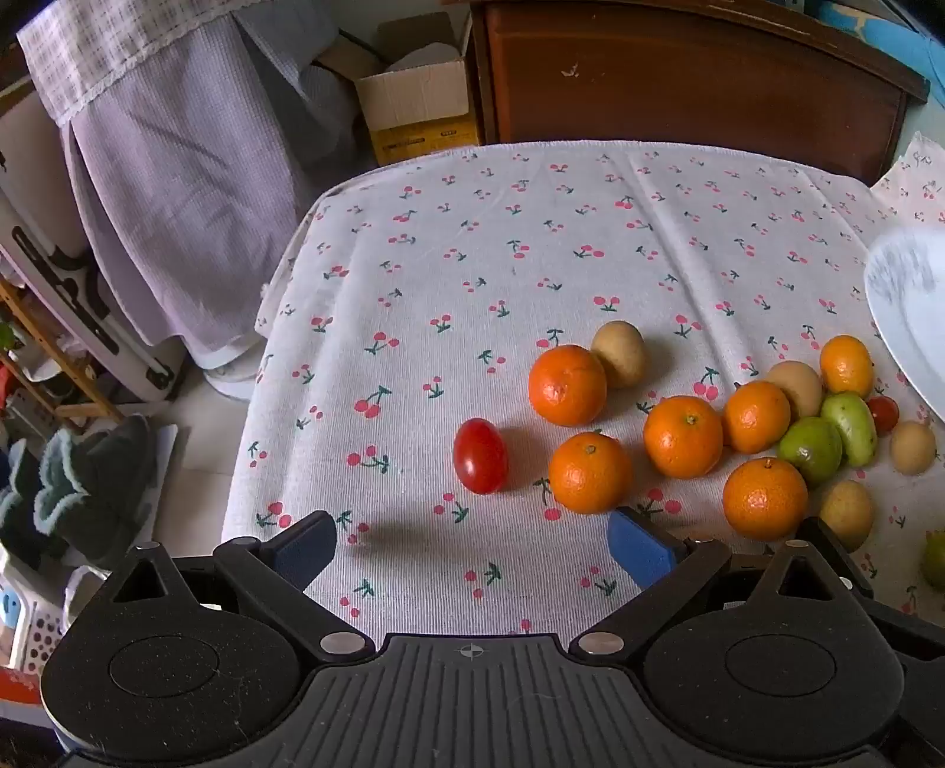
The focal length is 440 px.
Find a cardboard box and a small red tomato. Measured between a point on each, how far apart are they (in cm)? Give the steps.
Cardboard box: pixel (418, 110), depth ≈ 41.5 cm
Small red tomato: pixel (480, 459), depth ≈ 16.0 cm
Gap across the image ≈ 36.2 cm
Depth gap = 41.5 - 16.0 = 25.5 cm
Total distance = sqrt(gap across the image^2 + depth gap^2) = sqrt(36.2^2 + 25.5^2) = 44.3 cm
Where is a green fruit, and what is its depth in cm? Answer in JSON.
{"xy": [812, 443], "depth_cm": 13.6}
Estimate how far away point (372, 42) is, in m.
0.53
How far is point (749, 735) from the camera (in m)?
0.04
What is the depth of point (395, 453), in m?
0.18
